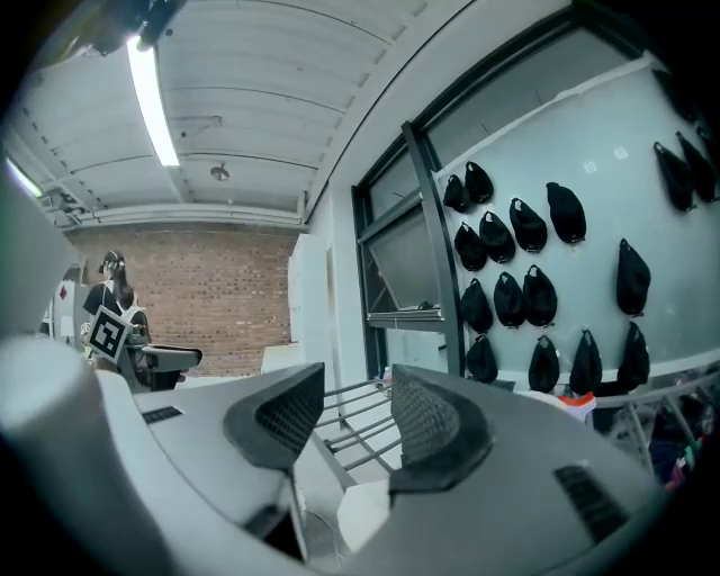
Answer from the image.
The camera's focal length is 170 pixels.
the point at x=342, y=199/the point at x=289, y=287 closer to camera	The point at x=342, y=199.
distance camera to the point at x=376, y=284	1.7m.
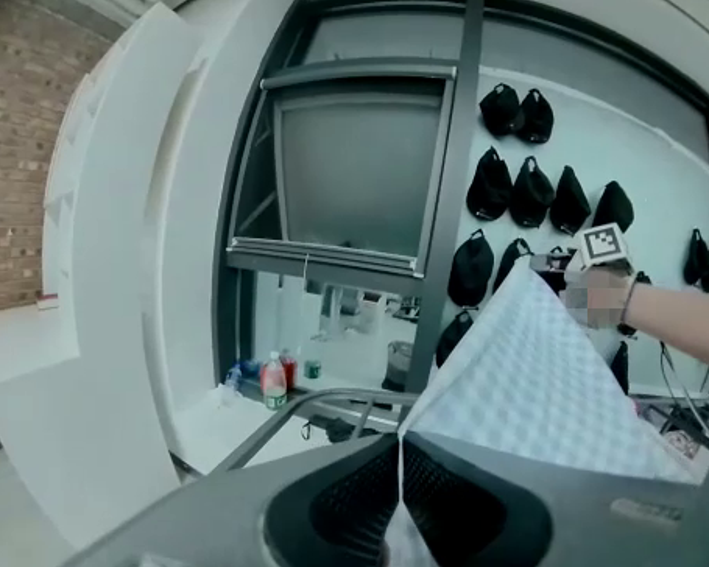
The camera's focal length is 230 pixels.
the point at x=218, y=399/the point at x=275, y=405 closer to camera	The point at x=275, y=405.
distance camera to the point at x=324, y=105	1.0m.
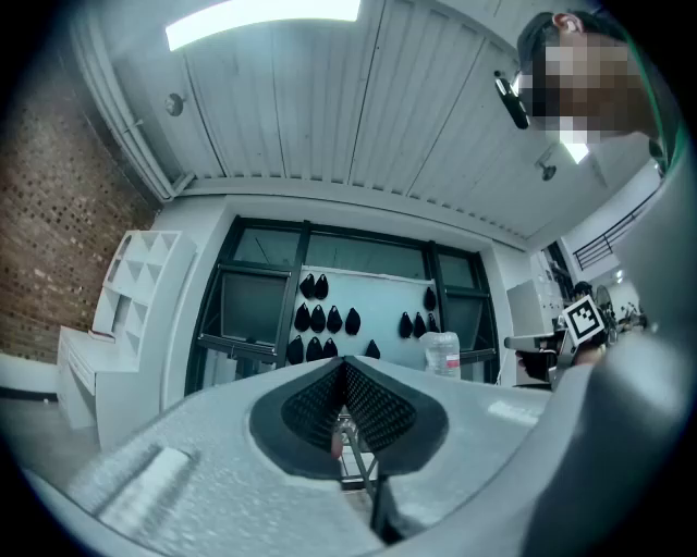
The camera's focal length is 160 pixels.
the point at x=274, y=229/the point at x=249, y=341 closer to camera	The point at x=249, y=341.
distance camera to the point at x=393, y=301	1.8m.
